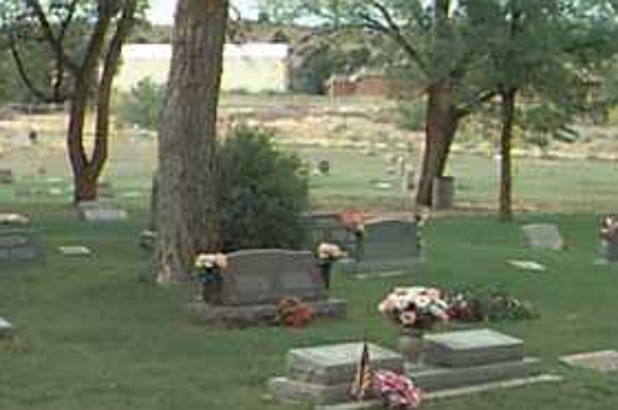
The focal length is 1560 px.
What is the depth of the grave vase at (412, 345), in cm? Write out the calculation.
Edges: (411, 328), (411, 363)
Real size ~ 31.9 cm
Size in the image = 363 - 328 = 35 px
Depth = focal length * real size / size in the image = 1560 * 31.9 / 35 = 1421.8 cm
